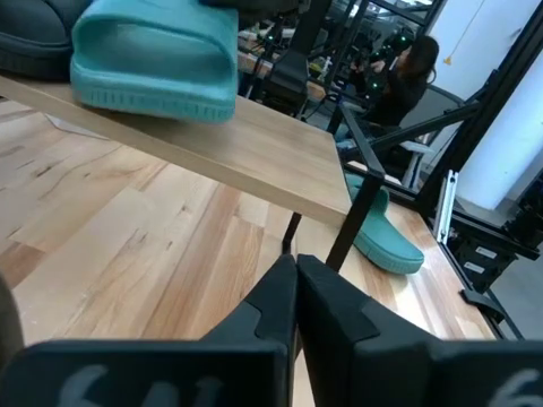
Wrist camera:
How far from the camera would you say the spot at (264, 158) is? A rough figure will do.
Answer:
around 26 cm
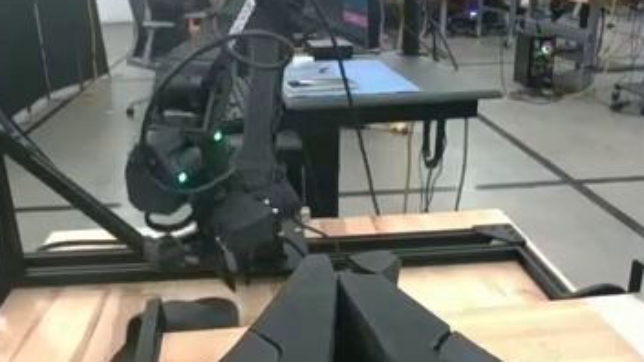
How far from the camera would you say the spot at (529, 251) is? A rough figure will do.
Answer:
around 88 cm
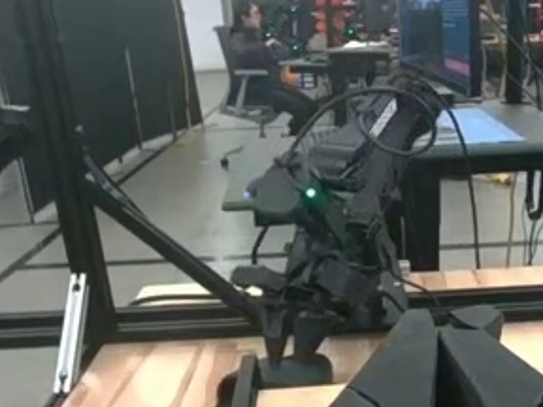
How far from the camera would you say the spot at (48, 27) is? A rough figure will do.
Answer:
around 76 cm
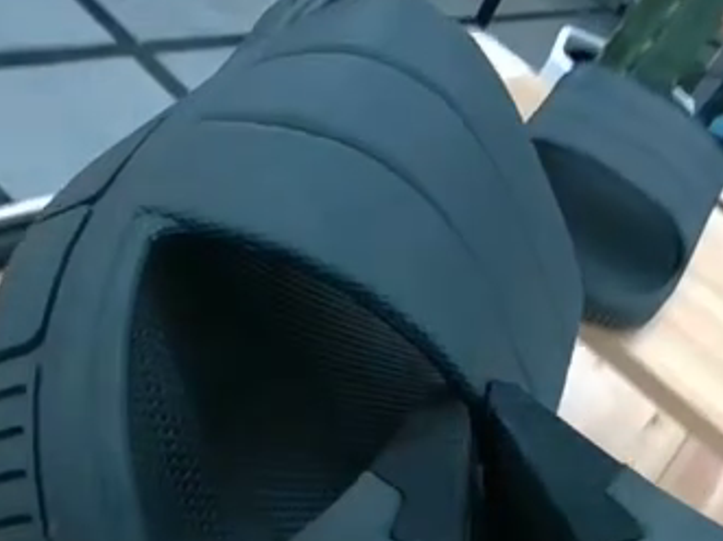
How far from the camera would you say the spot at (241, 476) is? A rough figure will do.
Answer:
around 11 cm
